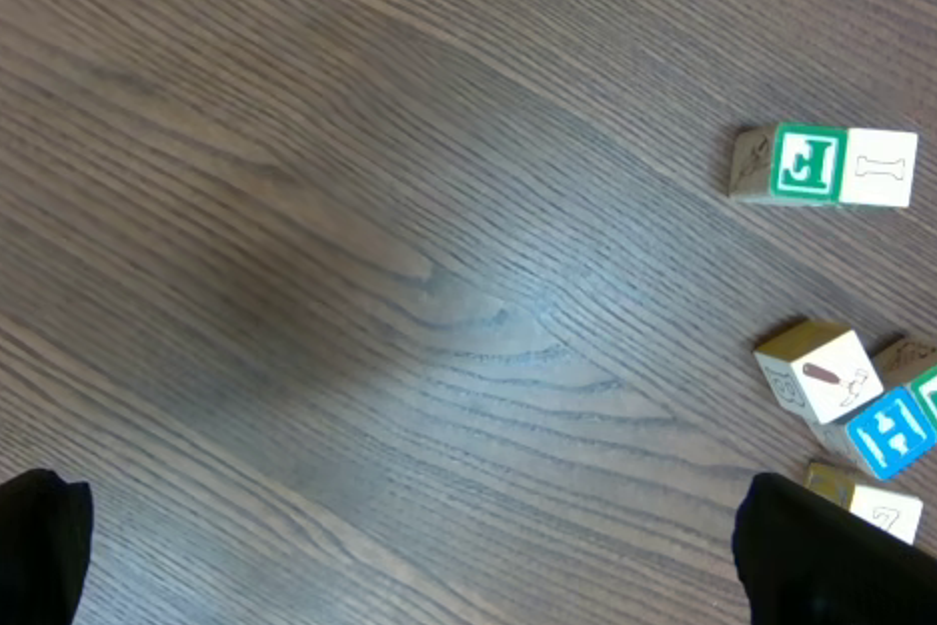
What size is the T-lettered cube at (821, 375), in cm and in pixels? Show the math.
True size ≈ 4.0 cm
Edges: (796, 328), (842, 414)
Apparent size = √((842 − 796)² + (414 − 328)²) = 98 px
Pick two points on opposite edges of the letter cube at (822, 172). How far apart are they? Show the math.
True size ≈ 3.1 cm
Edges: (821, 202), (826, 126)
Apparent size = √((826 − 821)² + (202 − 126)²) = 76 px
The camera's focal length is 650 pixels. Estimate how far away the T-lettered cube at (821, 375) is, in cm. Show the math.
Distance = focal length × true size / apparent size = 650 × 4.0 / 98 = 26.5 cm
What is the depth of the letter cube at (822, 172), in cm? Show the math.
Distance = focal length × true size / apparent size = 650 × 3.1 / 76 = 26.5 cm
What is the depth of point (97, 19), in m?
0.29
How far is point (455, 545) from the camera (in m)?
0.30
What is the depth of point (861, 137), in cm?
26.3
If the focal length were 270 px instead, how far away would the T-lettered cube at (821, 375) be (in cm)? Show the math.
Distance = focal length × true size / apparent size = 270 × 4.0 / 98 = 11.0 cm
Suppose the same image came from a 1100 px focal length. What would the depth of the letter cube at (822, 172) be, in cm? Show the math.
Distance = focal length × true size / apparent size = 1100 × 3.1 / 76 = 44.9 cm
